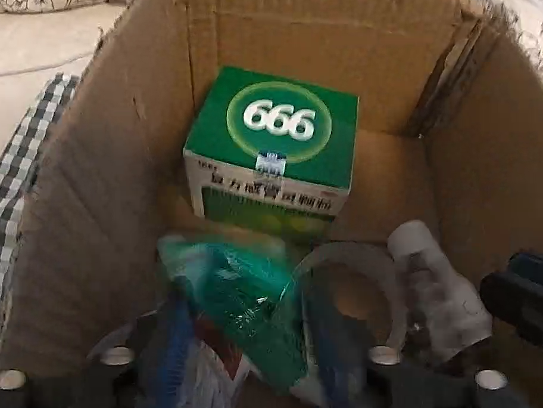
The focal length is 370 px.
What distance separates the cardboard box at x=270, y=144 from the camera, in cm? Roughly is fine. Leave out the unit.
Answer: 19
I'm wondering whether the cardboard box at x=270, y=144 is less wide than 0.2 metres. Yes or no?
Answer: Yes.
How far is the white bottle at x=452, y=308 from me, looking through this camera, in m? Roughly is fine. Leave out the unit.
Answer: 0.18
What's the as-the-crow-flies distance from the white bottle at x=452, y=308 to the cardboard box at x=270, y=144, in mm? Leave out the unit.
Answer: 140
